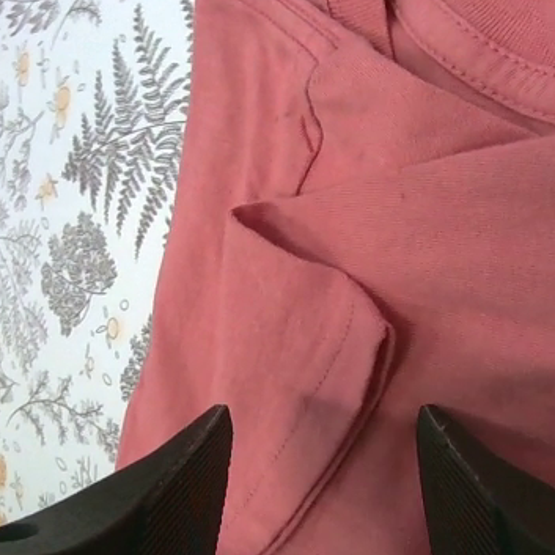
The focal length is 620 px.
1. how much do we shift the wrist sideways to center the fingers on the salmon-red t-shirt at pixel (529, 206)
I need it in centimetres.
Right 4.2 cm
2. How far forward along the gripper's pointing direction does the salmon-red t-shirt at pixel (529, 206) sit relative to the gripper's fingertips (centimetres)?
2.0 cm
